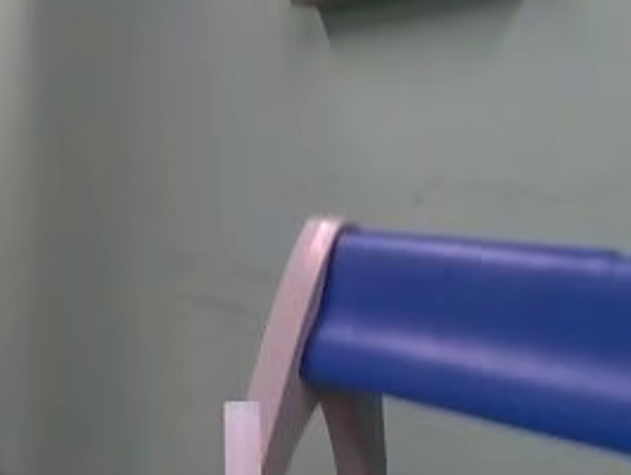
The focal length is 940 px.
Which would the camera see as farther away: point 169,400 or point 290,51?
Point 169,400.
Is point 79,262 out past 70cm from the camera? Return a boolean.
True
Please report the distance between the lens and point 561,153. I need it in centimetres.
78.6cm.
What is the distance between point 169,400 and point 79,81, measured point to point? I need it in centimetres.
48.9cm.
